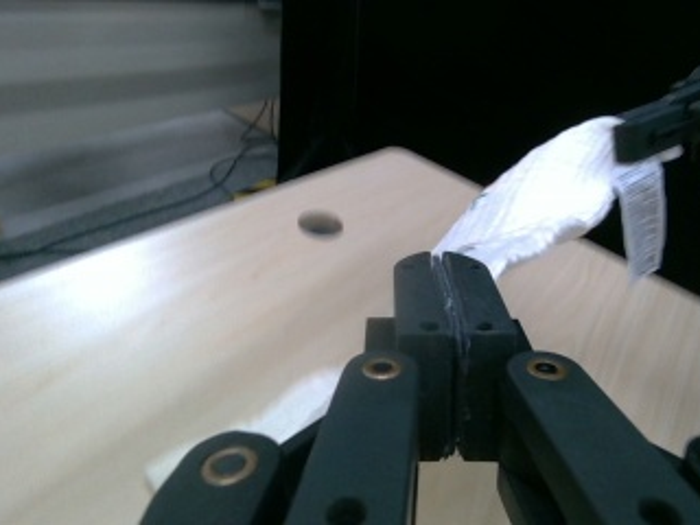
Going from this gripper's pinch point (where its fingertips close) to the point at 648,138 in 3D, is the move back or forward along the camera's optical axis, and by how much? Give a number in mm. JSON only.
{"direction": "forward", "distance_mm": 144}

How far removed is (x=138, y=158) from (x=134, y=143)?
0.117 m

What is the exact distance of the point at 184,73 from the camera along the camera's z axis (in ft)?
5.121

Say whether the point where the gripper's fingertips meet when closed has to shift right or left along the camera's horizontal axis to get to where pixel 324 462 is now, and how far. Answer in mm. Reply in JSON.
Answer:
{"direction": "left", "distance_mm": 23}

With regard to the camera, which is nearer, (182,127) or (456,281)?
(456,281)

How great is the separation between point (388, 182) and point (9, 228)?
4.143 ft

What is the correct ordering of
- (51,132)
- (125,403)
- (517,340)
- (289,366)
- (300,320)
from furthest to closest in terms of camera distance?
(51,132) → (300,320) → (289,366) → (125,403) → (517,340)

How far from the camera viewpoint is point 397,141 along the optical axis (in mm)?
1226

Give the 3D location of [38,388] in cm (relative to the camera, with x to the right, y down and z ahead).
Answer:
(-19.9, 8.1, 32.2)

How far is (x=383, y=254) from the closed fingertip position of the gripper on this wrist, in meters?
0.382

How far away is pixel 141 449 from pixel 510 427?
287 mm

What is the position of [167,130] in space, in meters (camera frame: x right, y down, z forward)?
(-0.744, -0.543, 2.018)

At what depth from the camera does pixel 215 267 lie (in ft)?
1.438

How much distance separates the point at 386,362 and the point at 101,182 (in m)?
1.800

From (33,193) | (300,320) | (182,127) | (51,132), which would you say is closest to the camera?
(300,320)

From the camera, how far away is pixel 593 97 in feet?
2.807

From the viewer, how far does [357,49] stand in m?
1.216

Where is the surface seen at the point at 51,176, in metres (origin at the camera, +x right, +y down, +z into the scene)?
(-0.966, -0.281, 1.627)

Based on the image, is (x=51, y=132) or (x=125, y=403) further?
(x=51, y=132)

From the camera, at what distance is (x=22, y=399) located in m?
0.315

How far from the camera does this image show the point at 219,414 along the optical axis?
1.064ft

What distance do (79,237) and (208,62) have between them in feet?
2.264

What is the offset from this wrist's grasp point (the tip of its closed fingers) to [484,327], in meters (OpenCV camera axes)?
(0.004, 0.004, -0.032)

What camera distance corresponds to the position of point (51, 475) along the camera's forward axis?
280 mm

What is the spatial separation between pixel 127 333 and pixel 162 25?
4.430 ft

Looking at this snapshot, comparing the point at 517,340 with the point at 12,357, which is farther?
the point at 12,357

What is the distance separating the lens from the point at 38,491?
273 millimetres
